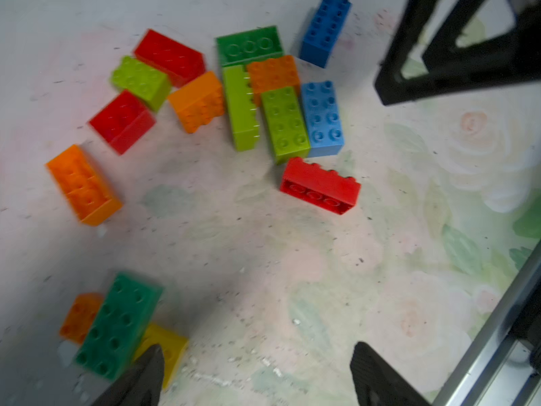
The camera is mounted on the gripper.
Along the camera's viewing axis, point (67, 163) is 19.5 centimeters out.
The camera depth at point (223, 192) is 21.7 centimeters.
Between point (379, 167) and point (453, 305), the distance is 13.1 centimeters.
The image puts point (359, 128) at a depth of 23.9 centimeters.
